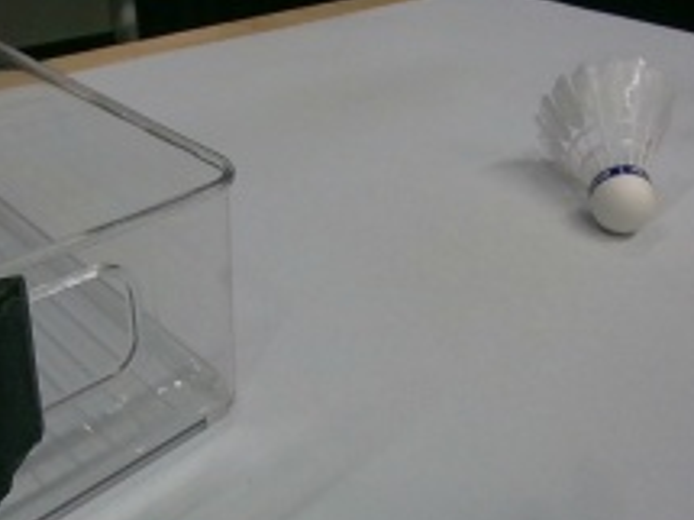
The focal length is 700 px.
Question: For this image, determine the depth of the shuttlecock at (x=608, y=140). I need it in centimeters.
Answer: About 32.4 cm

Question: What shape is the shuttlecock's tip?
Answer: The shuttlecock's tip is rounded, like a dome.

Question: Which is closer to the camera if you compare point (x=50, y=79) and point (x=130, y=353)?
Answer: Point (x=130, y=353)

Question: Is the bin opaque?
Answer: No, the bin is clear and see-through.

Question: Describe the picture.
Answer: A white shuttlecock with a blue band lies on a pale grey-white table surface, with part of a clear plastic bin on the left and a dark green object at the left edge.

